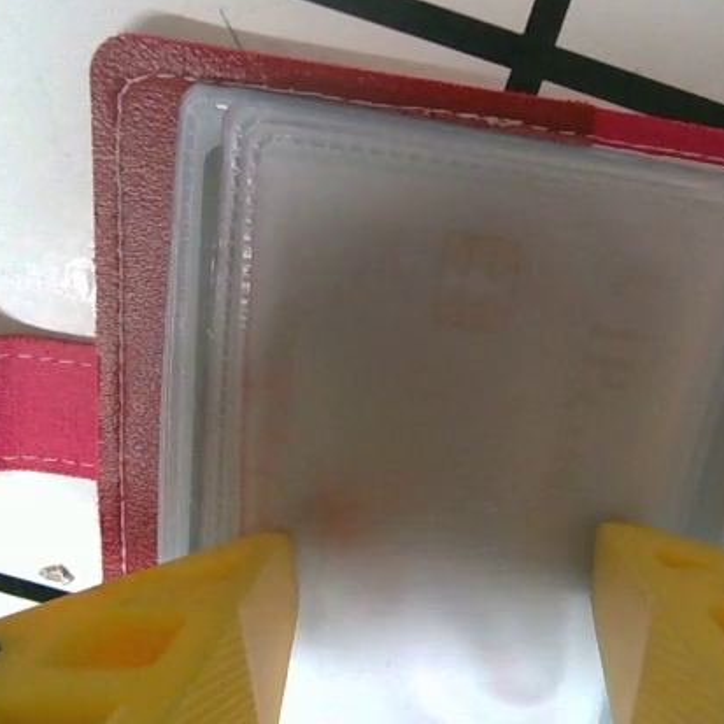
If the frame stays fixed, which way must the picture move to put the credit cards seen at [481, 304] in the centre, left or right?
Left
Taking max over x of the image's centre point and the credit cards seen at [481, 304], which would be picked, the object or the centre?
The object
